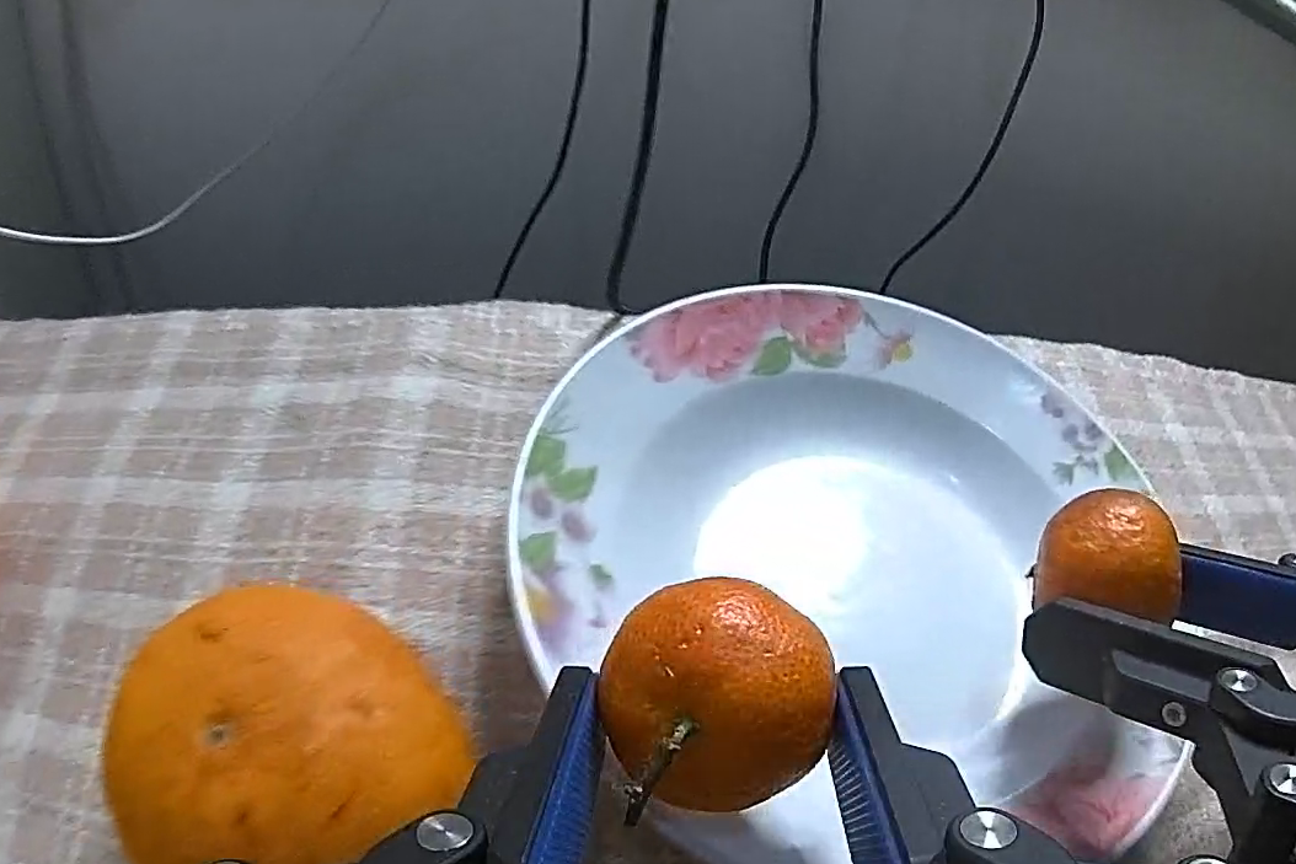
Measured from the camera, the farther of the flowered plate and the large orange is the flowered plate.
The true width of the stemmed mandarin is four centimetres.
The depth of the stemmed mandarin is ten centimetres.
